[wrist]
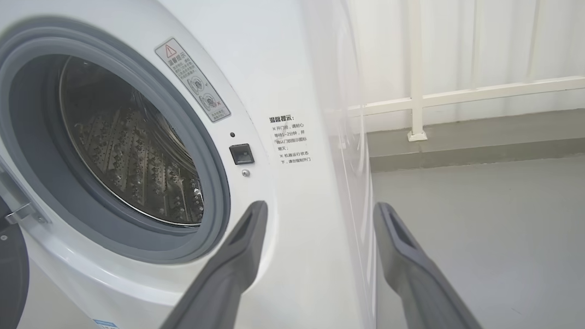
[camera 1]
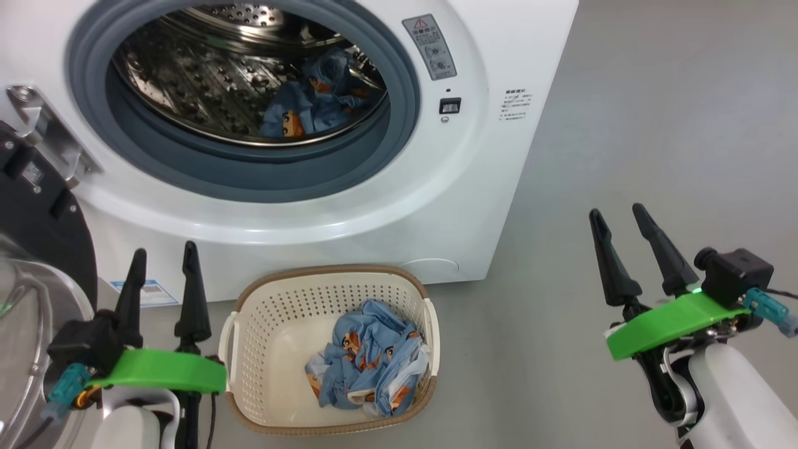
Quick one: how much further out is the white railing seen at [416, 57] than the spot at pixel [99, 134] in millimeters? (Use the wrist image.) About 506 mm.
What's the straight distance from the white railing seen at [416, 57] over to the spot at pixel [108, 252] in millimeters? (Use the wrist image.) About 1084 mm.
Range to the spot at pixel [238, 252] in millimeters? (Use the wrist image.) About 79 mm.
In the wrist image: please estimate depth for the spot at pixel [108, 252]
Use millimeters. About 448 mm.
